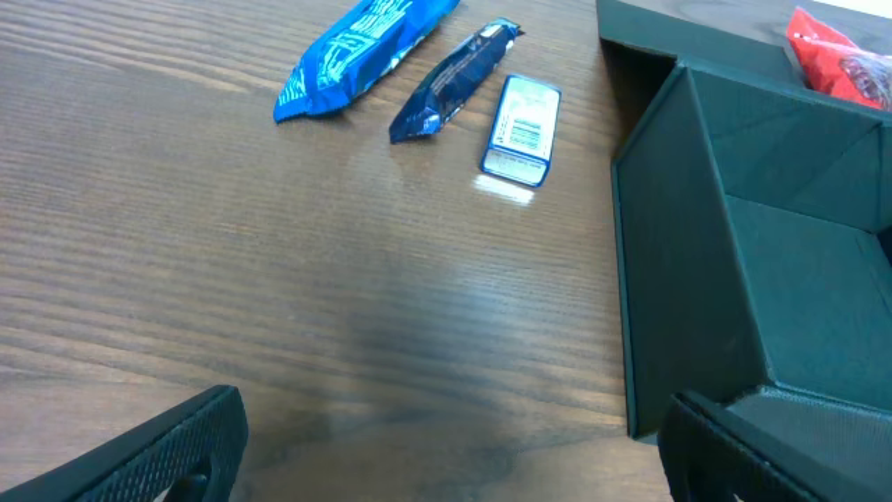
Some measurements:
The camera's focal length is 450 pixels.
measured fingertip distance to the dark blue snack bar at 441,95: 21.8 centimetres
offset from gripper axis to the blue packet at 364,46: left: 5.0 centimetres, up: 6.4 centimetres
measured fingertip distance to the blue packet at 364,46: 23.6 centimetres
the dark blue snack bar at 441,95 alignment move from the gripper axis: left: 0.5 centimetres, up: 3.7 centimetres
